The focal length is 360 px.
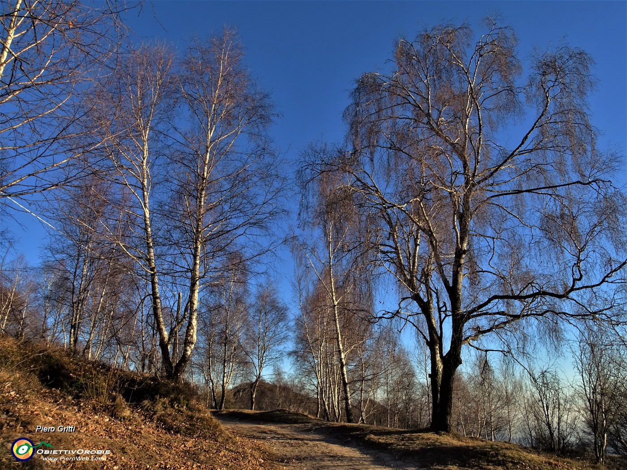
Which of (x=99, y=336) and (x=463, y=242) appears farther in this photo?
(x=99, y=336)

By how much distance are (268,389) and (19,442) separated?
171ft

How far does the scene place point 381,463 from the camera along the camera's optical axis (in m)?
7.33

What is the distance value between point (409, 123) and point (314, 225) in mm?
3594

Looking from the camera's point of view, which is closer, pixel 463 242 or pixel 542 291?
pixel 542 291

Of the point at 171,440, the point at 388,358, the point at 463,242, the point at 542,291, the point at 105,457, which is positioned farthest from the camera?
the point at 388,358

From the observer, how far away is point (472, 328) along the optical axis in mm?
8625

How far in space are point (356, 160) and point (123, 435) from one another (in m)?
7.29

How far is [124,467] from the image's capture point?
15.0 feet

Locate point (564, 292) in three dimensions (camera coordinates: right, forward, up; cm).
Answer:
(515, 748, -118)

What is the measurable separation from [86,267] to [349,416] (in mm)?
11726

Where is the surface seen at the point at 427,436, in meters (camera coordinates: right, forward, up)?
(2.69, 8.59, -4.76)

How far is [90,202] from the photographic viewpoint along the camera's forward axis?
793cm

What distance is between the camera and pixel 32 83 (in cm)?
339

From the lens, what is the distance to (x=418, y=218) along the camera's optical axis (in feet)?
30.6

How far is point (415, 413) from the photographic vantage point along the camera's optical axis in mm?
39469

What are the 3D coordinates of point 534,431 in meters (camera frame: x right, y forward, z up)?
(11.50, 18.89, -10.20)

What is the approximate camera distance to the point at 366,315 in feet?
31.6

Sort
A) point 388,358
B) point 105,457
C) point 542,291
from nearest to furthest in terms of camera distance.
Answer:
1. point 105,457
2. point 542,291
3. point 388,358

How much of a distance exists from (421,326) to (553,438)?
34.4 ft

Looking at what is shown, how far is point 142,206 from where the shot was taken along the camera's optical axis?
325 inches

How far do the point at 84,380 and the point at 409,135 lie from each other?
8.64m

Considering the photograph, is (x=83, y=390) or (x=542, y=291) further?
(x=542, y=291)
